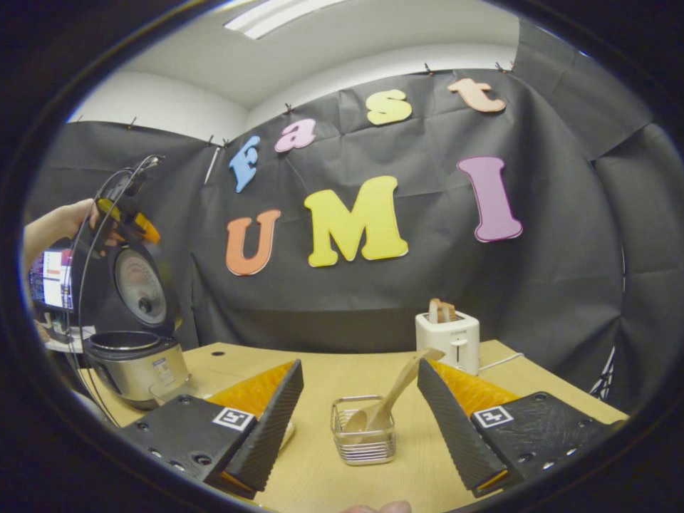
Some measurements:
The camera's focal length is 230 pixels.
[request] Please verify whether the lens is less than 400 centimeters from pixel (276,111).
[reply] Yes
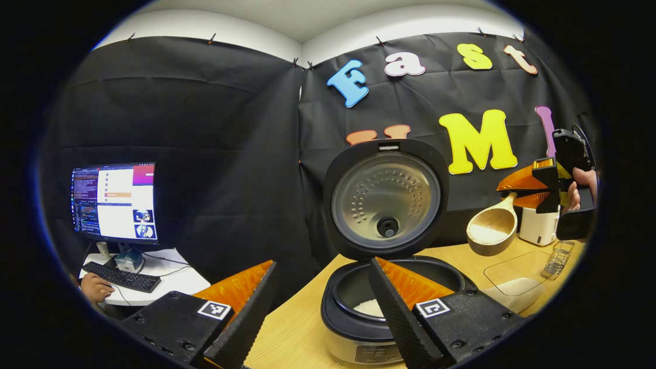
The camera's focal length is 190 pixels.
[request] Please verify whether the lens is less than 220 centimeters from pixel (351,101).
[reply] Yes
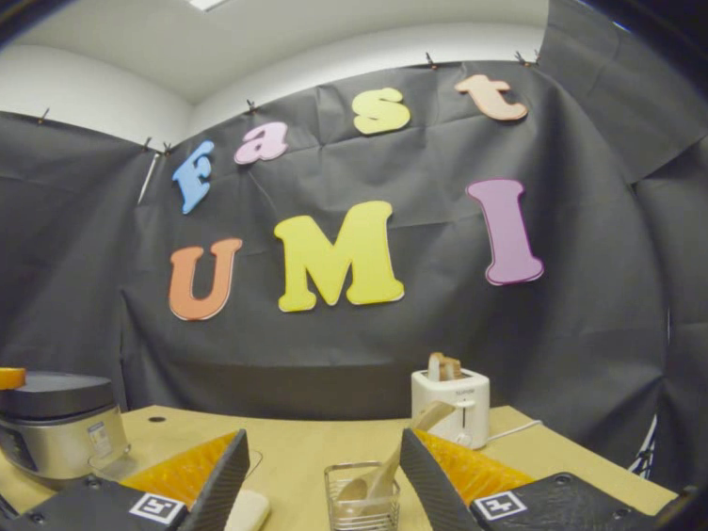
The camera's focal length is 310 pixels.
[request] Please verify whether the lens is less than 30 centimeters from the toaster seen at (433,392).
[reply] No
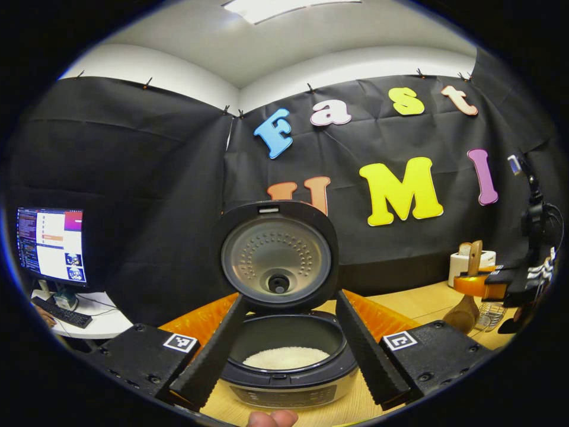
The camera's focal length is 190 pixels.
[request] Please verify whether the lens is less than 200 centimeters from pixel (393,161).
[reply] Yes
